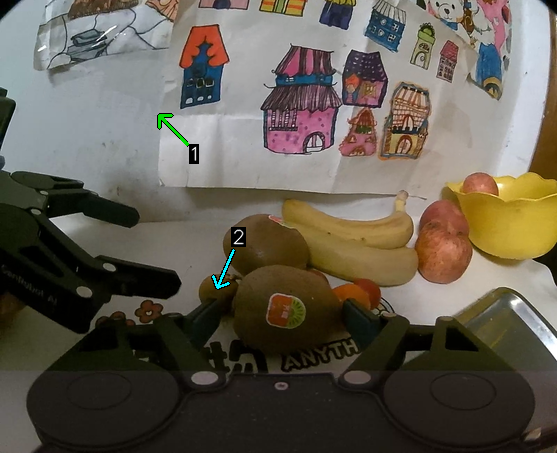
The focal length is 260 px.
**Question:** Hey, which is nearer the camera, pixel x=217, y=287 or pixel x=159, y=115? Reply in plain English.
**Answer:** Closer: pixel x=217, y=287

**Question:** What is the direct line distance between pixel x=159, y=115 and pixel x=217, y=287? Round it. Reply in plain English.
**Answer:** Roughly 7 in in a straight line.

